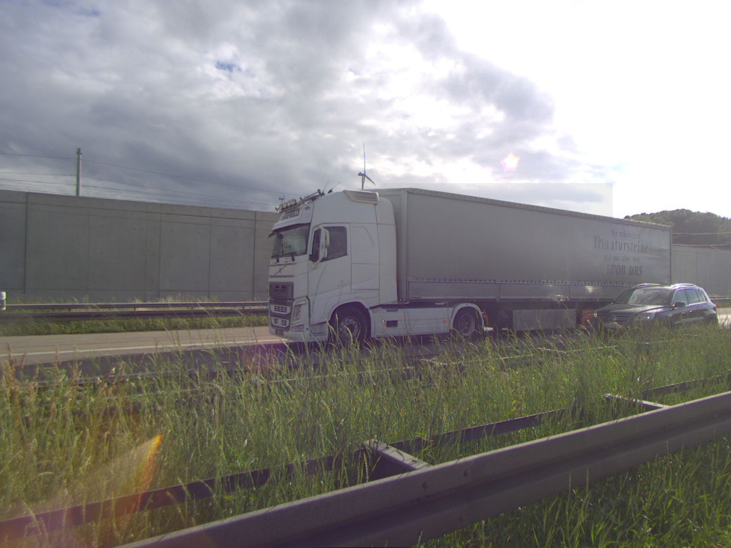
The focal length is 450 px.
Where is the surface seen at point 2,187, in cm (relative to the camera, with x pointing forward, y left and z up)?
(1915, 1538, 351)

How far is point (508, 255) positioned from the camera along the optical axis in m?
13.7

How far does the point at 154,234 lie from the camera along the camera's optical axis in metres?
22.2

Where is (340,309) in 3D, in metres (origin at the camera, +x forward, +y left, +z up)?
(11.90, 0.66, -0.91)

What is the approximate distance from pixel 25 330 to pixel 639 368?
16.6 m

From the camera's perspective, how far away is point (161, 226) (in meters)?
22.3

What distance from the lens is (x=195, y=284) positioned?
23136 mm

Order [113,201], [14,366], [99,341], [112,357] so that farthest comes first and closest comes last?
[113,201] > [99,341] > [112,357] > [14,366]

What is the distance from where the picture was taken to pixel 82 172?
38.0 metres

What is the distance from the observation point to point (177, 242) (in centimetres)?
2270

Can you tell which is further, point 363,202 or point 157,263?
point 157,263

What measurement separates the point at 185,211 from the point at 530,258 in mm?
16945

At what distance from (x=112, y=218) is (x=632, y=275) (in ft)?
74.5

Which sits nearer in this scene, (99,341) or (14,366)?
(14,366)

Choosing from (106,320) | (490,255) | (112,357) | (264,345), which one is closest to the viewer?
(112,357)

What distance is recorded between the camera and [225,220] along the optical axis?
23.9m

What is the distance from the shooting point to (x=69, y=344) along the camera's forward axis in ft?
36.0

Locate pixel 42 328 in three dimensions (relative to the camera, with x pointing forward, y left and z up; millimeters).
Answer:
(14649, 10474, -1709)

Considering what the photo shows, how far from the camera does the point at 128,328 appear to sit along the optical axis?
1559 cm

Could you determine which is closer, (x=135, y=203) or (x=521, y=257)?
(x=521, y=257)

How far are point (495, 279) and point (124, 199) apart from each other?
17.7 metres

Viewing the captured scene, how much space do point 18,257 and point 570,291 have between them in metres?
22.3

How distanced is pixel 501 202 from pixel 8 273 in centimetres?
2024
